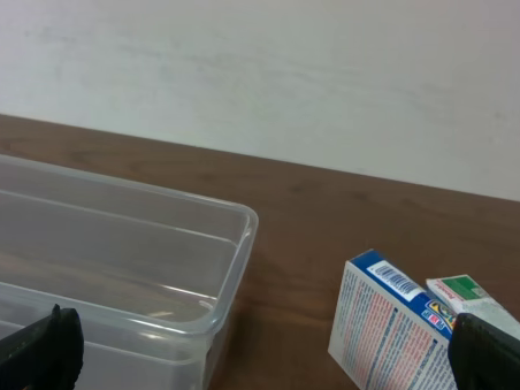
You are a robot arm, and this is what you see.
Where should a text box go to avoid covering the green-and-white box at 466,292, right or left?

left

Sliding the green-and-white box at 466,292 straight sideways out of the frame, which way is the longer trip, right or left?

left

